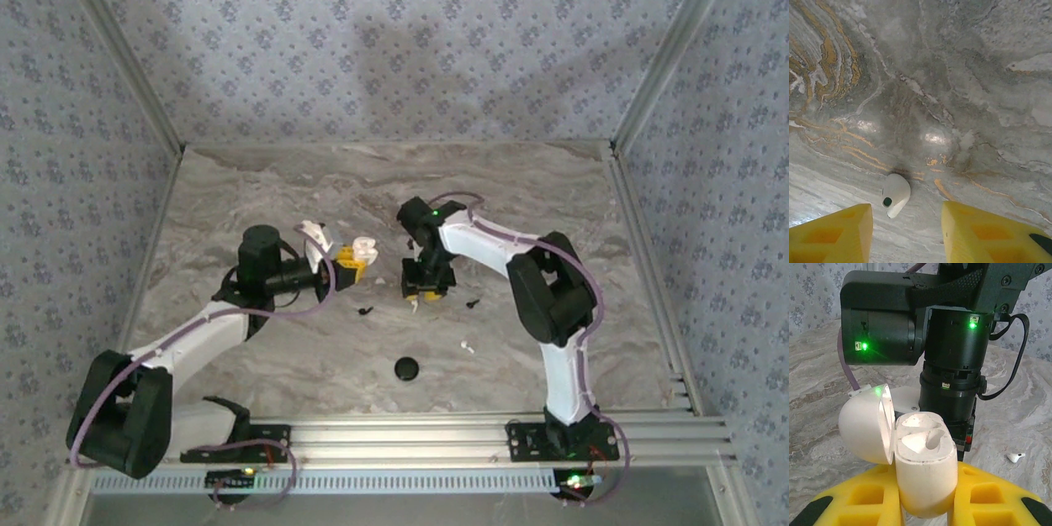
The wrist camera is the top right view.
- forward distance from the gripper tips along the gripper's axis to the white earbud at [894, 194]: 1 centimetre
